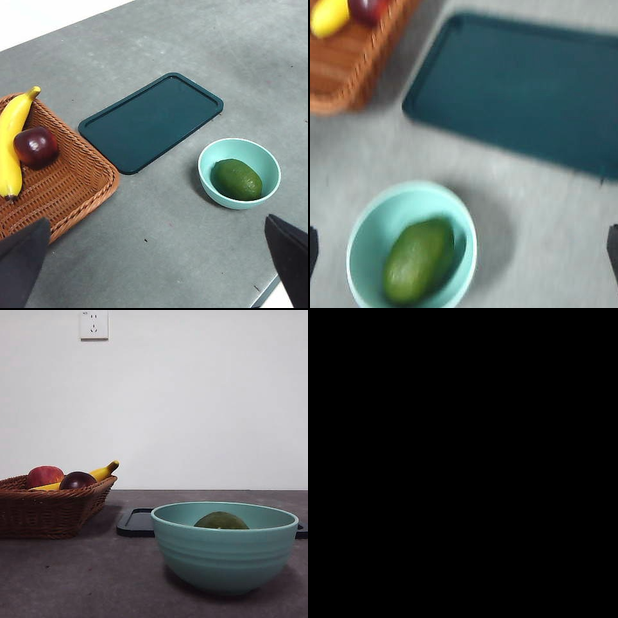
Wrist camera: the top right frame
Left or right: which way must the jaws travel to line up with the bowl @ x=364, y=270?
left
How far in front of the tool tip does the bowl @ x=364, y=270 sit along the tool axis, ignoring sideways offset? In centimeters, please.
18.9
